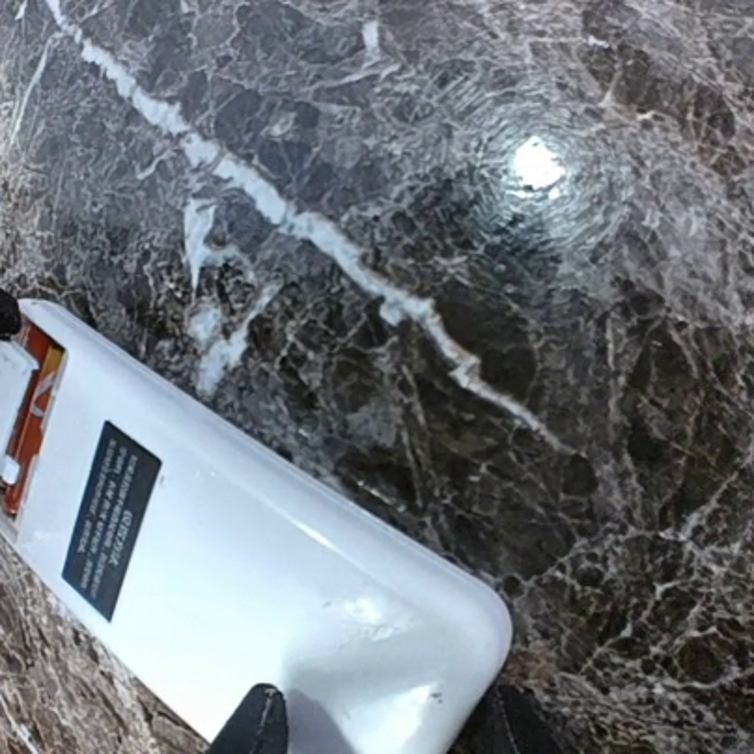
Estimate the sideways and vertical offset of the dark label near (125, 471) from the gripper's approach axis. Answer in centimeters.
Move 4.8 centimeters left and 2.5 centimeters up.

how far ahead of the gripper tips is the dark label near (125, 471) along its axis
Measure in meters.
0.032 meters.

